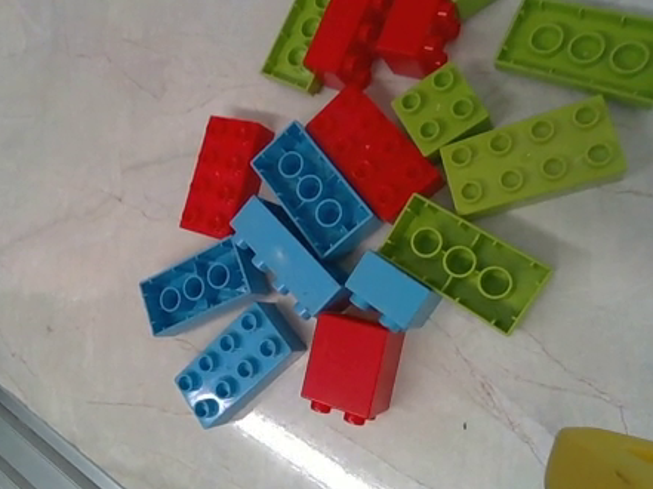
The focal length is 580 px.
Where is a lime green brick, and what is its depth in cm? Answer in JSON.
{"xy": [481, 273], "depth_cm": 23.5}
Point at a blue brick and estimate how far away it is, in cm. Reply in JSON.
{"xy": [255, 350], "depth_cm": 28.4}
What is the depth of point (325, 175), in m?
0.28
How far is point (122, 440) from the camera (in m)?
0.34
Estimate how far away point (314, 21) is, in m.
0.30
